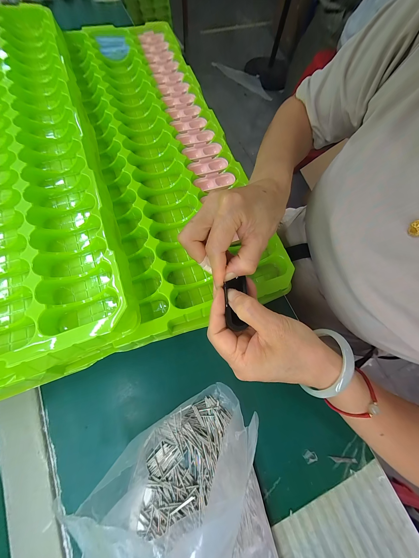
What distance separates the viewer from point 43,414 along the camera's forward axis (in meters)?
0.205

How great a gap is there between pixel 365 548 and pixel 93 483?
0.836 ft

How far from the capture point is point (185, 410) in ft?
0.690

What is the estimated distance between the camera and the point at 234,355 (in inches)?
6.61

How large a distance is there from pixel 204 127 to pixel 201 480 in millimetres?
460

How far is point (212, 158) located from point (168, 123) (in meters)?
0.092

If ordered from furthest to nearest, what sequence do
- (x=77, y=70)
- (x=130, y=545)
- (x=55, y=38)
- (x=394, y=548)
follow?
1. (x=77, y=70)
2. (x=55, y=38)
3. (x=394, y=548)
4. (x=130, y=545)

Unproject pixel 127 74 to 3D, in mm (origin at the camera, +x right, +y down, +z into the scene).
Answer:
(-148, -372, 366)

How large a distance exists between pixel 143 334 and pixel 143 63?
0.461m

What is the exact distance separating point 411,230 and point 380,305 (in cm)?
7.0

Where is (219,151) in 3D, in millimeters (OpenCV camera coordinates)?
(16, -202, 319)

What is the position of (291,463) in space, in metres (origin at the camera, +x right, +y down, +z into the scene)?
(0.084, 0.188, 0.206)

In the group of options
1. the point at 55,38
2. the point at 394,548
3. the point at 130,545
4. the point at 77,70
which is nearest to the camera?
the point at 130,545

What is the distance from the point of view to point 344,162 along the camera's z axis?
21.8cm

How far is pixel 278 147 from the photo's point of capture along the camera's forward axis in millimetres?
242

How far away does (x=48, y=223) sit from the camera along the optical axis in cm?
24.8

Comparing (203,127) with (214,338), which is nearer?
(214,338)

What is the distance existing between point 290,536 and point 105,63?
687mm

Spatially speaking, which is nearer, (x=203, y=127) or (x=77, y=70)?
(x=203, y=127)

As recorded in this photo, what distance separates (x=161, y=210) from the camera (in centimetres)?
28.7

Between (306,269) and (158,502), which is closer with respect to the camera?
(158,502)

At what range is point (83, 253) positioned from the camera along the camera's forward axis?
231 mm

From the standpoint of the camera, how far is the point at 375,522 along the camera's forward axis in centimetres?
19.4
